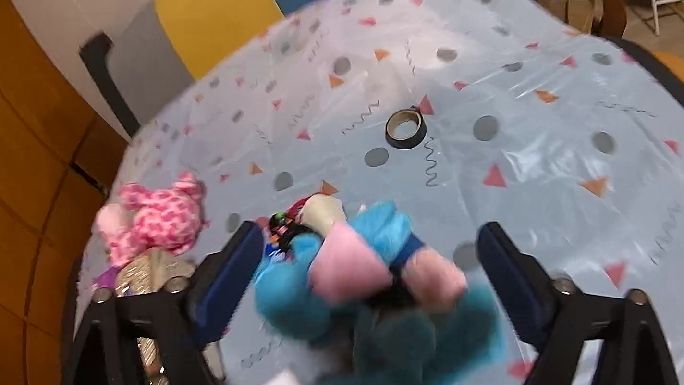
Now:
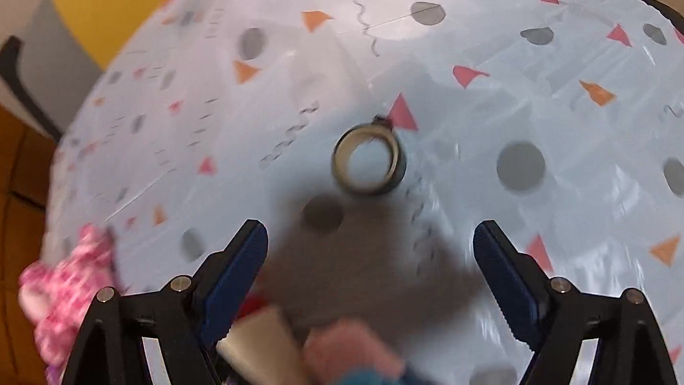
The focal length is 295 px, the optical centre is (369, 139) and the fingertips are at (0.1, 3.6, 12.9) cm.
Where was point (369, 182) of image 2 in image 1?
[405, 137]
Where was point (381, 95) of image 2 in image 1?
[415, 96]
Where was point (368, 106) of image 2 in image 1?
[407, 101]
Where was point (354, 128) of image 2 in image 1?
[399, 111]
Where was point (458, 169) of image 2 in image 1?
[453, 133]
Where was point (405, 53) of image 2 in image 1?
[430, 75]
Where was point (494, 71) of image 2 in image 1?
[479, 85]
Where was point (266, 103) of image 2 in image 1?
[348, 100]
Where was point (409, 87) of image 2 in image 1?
[430, 91]
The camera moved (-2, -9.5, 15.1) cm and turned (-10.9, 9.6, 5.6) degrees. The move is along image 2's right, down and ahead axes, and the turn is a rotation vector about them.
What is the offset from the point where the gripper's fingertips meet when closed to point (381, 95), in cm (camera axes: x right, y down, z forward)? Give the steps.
In image 1: (415, 96)
Lens distortion: small
Corrected for the turn = (415, 96) rotated by (10.9, -9.6, -5.6) degrees = (359, 35)
Parallax in y = 35 - 95 = -60 px
Pixels from centre = 35 - 139 = -104 px
Depth = (focal length · move down - pixels from centre · move ahead) / parallax = (295 · (-9.5) - (-104) · 15.1) / (-60) = (-2802.5 - (-1570.4)) / (-60) = -1232.1 / (-60) = 20.5 cm
Right of the camera = (x - centre x) · depth / focal length = (381 - 369) · 20.5 / 295 = 0.8 cm
Down from the camera = (y - centre y) · depth / focal length = (95 - 139) · 20.5 / 295 = -3.1 cm
Offset = (right, down, depth) - fingertips = (0.8, -3.1, 20.5) - (0.1, 3.6, 12.9) = (0.7, -6.7, 7.6) cm
Between the fingers? no
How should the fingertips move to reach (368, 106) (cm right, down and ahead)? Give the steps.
In image 1: (407, 101)
Lens distortion: small
Corrected for the turn = (407, 101) rotated by (10.9, -9.6, -5.6) degrees = (351, 41)
Parallax in y = 41 - 106 = -65 px
Pixels from centre = 41 - 139 = -98 px
Depth = (focal length · move down - pixels from centre · move ahead) / parallax = (295 · (-9.5) - (-98) · 15.1) / (-65) = (-2802.5 - (-1479.8)) / (-65) = -1322.7 / (-65) = 20.3 cm
Right of the camera = (x - centre x) · depth / focal length = (368 - 369) · 20.3 / 295 = -0.1 cm
Down from the camera = (y - centre y) · depth / focal length = (106 - 139) · 20.3 / 295 = -2.3 cm
Offset = (right, down, depth) - fingertips = (-0.1, -2.3, 20.3) - (0.1, 3.6, 12.9) = (-0.2, -5.9, 7.4) cm
Between the fingers? no
